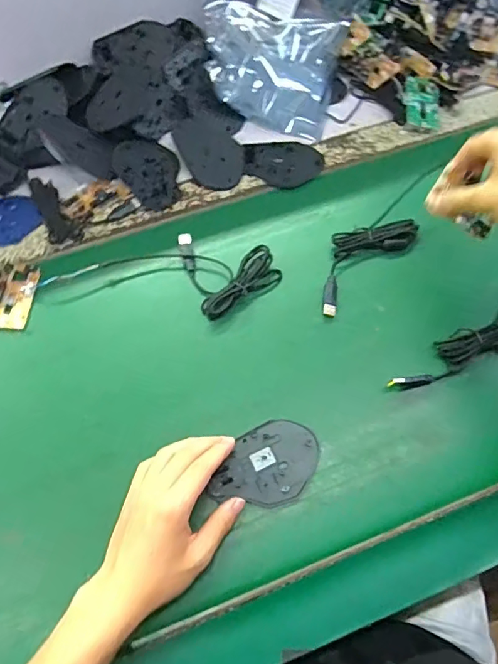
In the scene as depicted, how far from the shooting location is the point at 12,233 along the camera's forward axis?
59.3cm

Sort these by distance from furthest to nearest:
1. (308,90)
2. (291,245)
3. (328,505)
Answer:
(308,90) > (291,245) > (328,505)

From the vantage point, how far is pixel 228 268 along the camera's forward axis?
567 millimetres

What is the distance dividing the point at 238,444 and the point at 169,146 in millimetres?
403

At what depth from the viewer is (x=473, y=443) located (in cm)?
48.6

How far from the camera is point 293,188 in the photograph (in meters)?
0.631

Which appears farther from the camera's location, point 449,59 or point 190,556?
point 449,59

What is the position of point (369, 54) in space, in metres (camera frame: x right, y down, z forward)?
(0.172, -0.396, 0.712)

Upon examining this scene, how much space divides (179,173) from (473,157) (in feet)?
1.127

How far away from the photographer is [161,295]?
0.557 m

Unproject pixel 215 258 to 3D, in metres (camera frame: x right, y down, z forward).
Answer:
(-0.039, -0.085, 0.574)

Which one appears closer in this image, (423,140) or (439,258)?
(439,258)

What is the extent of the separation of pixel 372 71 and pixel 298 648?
2.318ft

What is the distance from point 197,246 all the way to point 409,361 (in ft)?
0.878

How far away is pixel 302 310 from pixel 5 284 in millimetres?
330

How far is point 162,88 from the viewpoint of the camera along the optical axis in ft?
2.196

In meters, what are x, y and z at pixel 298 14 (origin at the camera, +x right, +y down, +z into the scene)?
(0.070, -0.447, 0.703)

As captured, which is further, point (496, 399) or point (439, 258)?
point (439, 258)

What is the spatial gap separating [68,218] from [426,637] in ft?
1.955

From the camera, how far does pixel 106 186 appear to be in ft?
2.024

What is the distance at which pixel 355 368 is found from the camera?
517 mm

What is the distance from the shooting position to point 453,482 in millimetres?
463

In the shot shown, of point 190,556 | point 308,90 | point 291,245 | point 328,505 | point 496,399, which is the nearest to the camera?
point 190,556
